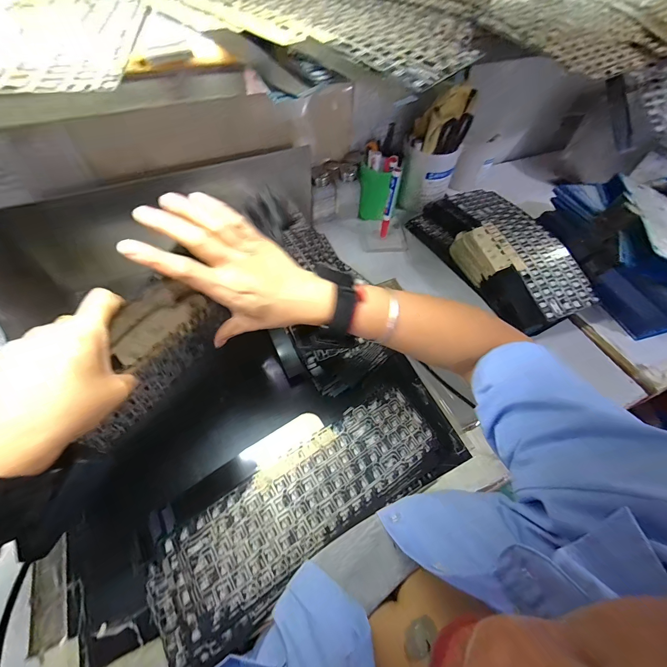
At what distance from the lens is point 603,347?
53.9cm

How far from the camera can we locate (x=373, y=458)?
0.405m

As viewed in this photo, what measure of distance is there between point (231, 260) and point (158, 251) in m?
0.056

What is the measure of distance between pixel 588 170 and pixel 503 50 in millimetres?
699

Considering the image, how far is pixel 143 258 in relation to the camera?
9.43 inches

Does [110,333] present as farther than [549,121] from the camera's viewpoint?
No

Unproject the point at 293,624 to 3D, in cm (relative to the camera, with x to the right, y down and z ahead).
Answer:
(-3.1, 22.8, 24.5)

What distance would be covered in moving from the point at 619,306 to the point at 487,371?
1.533 feet

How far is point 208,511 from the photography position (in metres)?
0.362

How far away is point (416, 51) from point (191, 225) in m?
0.234

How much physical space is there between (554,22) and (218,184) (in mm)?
503

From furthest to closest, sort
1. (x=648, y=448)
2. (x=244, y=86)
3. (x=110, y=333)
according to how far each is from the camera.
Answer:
(x=244, y=86), (x=110, y=333), (x=648, y=448)

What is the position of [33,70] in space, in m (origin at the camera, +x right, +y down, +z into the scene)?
(-0.190, -0.167, 0.198)

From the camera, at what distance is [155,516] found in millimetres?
361

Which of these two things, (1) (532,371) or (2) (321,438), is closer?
(1) (532,371)

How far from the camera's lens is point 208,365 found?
45.9cm

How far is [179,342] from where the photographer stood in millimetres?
336

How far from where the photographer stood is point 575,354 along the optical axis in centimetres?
55.7

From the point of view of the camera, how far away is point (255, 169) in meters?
0.566

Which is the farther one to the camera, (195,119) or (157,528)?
(195,119)

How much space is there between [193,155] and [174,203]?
0.354m

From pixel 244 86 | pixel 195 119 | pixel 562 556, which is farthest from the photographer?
pixel 195 119

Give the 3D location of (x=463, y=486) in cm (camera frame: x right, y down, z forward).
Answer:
(17.3, 20.2, 41.3)
